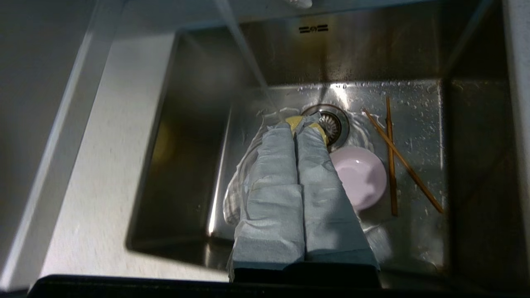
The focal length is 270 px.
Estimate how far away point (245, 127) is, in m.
0.645
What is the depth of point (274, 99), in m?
0.638
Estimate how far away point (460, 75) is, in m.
0.449
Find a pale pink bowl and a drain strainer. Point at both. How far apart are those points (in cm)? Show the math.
Pale pink bowl: at (357, 164), depth ≈ 53.3 cm
Drain strainer: at (333, 122), depth ≈ 57.5 cm
Gap in the image plane ≈ 9.5 cm
Depth gap = 57.5 − 53.3 = 4.2 cm
Straight-line distance = √(gap in the image plane² + depth gap²) = √(9.5² + 4.2²) = 10.4 cm
